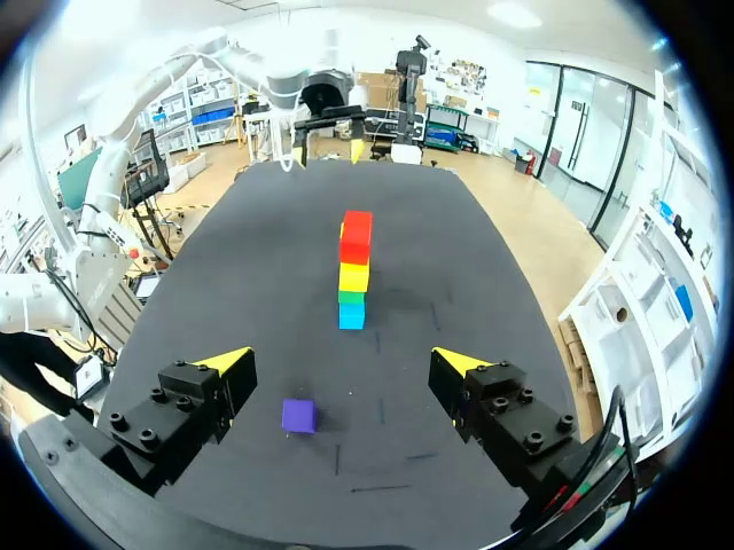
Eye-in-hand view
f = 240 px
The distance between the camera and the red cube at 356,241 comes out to 9.5 inches.
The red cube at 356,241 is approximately 1.2 inches in width.
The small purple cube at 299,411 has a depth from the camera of 7.8 inches.
